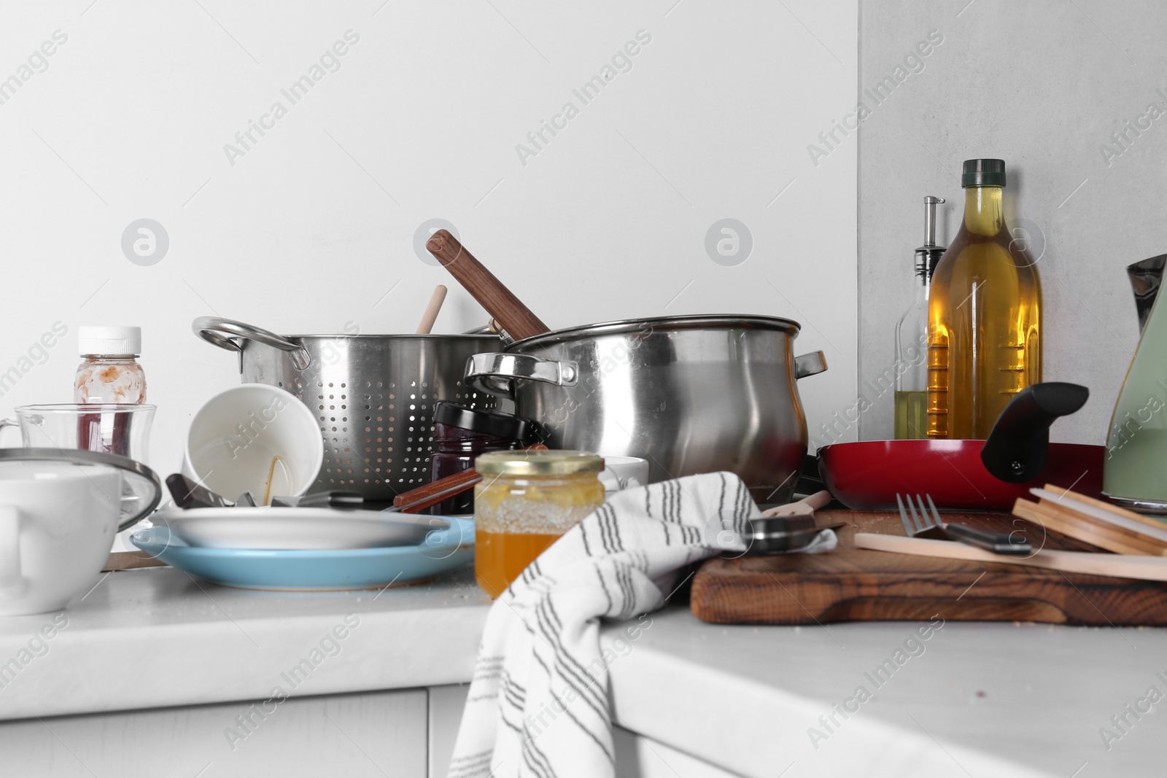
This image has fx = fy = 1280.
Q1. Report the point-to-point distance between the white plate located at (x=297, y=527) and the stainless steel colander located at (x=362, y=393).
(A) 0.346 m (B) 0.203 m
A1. A

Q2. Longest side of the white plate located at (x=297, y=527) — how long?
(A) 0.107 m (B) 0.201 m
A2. B

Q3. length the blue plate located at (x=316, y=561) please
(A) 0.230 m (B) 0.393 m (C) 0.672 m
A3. A

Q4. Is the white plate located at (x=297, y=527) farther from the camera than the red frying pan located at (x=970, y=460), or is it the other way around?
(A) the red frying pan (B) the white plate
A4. A

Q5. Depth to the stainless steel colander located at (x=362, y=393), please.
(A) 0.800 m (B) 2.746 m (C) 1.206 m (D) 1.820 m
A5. C

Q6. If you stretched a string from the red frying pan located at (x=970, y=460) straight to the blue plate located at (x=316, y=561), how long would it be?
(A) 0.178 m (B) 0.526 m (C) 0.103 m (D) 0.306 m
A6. B

